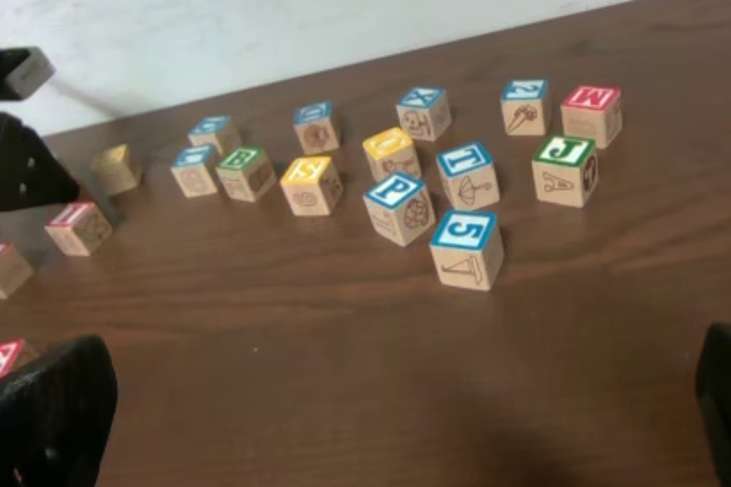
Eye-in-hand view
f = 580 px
(1) Is the end effector offset to the left relative to the block at column 465, row 240? Answer yes or no.
Solution: yes
(2) Answer left or right: which side of the red-rimmed cube at column 591, row 107 is the hand on in the photo?
Solution: left
(3) Would the fingertips end up short of the block at column 465, row 240 if the gripper moved forward exactly 3.7 inches? Answer yes or no.
Solution: yes
(4) Down or up in the picture: which way must the block at column 465, row 240 go to end up at the red-rimmed cube at column 591, row 107?
Solution: up
(5) Moving 23 inches along the pointing direction, do the gripper's fingertips overshoot the red-rimmed cube at column 591, row 107? Answer yes or no.
Solution: yes
